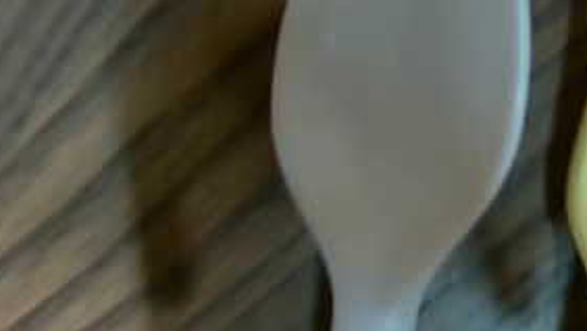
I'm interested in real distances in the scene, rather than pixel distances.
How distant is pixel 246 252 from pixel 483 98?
0.05 meters

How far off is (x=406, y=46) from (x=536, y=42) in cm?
2.2

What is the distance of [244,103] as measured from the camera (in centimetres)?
9.9

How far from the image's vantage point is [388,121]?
8.4 cm

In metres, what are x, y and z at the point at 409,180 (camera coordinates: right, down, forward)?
(0.015, 0.002, 0.086)

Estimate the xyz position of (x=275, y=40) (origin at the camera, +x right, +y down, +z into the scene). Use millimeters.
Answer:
(-2, -17, 95)

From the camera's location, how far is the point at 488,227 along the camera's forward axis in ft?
0.33

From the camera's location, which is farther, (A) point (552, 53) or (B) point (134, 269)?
(B) point (134, 269)

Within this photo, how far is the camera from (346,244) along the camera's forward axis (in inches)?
3.56

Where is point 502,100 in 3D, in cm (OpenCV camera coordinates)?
(2.6, -0.8, 8.1)

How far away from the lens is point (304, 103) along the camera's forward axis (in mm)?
87

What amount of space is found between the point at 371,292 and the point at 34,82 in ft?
0.19

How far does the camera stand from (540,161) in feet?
0.32

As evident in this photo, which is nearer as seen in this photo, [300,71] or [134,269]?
[300,71]

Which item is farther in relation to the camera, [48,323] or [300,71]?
[48,323]

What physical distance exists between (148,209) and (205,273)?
14mm

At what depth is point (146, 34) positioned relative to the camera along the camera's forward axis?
0.10 metres

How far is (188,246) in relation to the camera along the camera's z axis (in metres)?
0.11

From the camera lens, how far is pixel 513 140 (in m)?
0.08

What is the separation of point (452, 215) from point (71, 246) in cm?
6.1
